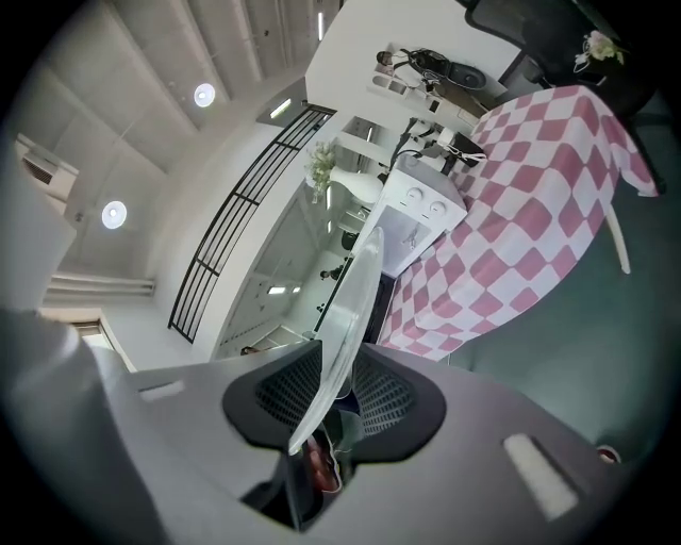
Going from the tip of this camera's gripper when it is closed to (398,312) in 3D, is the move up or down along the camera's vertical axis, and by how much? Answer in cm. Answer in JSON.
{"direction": "down", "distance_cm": 10.5}

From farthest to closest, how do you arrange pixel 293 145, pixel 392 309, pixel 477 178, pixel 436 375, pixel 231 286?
pixel 293 145
pixel 231 286
pixel 392 309
pixel 477 178
pixel 436 375

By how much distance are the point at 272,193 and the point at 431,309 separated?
284.8cm

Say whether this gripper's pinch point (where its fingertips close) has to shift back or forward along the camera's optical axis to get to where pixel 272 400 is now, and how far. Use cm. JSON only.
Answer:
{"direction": "back", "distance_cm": 4.5}

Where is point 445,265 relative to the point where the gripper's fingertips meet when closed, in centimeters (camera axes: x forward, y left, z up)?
(30.3, -30.3, 6.0)

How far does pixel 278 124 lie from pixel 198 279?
3.67 metres

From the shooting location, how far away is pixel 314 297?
538.9cm

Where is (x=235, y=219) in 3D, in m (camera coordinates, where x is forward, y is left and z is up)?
(2.505, 1.860, 0.855)

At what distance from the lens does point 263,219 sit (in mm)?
2436

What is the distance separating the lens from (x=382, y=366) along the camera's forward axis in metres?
0.08

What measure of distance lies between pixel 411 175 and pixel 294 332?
5667 millimetres

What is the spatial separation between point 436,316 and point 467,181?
17.99 inches

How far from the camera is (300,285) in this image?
210.36 inches

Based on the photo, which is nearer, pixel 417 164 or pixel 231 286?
pixel 417 164

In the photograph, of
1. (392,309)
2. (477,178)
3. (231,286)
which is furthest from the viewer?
(231,286)

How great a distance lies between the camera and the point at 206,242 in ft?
7.74

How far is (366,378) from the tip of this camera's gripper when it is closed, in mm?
33

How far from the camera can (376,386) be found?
81mm

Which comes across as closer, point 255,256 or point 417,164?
point 417,164

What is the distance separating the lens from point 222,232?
2.43 meters

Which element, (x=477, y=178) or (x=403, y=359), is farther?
(x=477, y=178)

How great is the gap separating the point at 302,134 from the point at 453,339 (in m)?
4.01

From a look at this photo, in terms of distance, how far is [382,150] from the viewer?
9.716 feet

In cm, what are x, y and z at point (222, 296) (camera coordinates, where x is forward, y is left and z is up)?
(224.4, 189.6, -45.9)

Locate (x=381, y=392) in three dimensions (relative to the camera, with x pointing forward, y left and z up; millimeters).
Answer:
(77, -23, -71)

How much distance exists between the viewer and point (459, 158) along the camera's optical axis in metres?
0.41

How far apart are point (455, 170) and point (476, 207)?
0.963 ft
